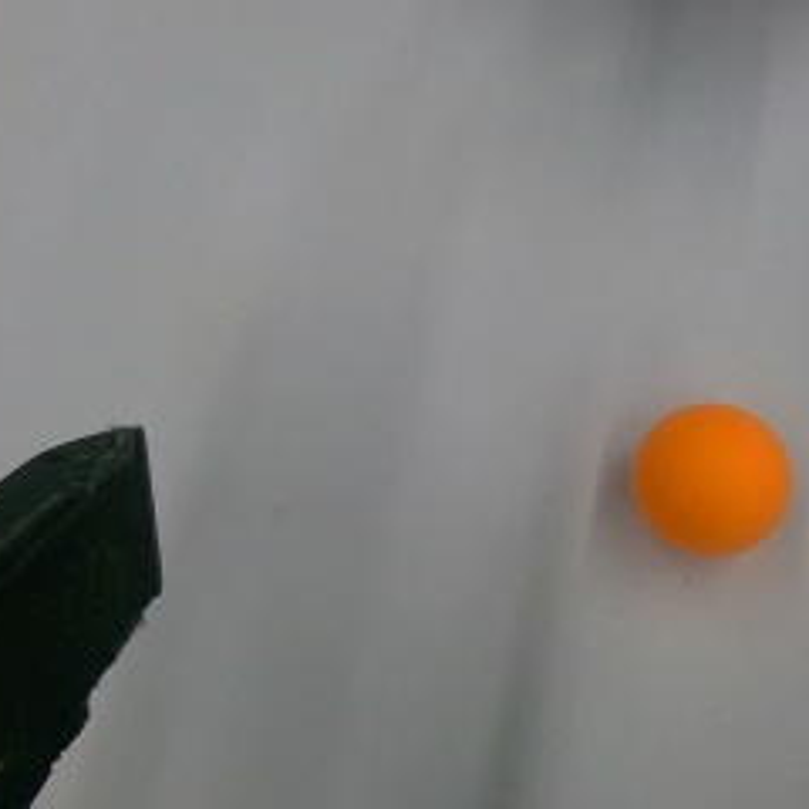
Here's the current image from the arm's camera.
Input: Tell me the width of the small orange ball in the real world. Measure in centimeters. Just the number.
Output: 3.8
